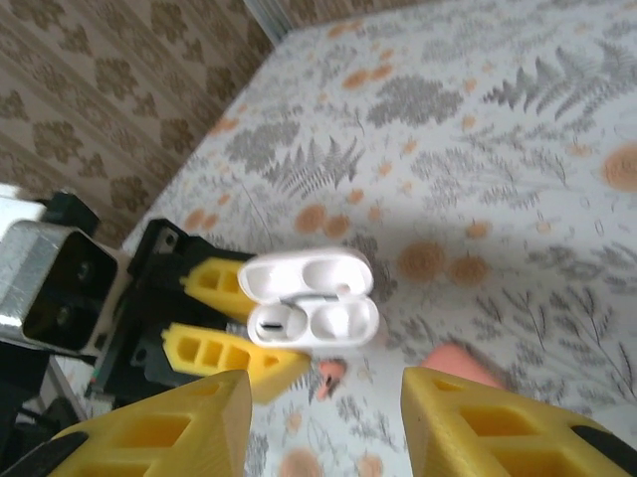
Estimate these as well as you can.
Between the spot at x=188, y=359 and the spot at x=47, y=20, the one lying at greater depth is the spot at x=47, y=20.
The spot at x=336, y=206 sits 42.6 cm from the camera.
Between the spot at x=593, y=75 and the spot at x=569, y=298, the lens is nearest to the spot at x=569, y=298.
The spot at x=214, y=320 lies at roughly 21.1 cm from the camera.
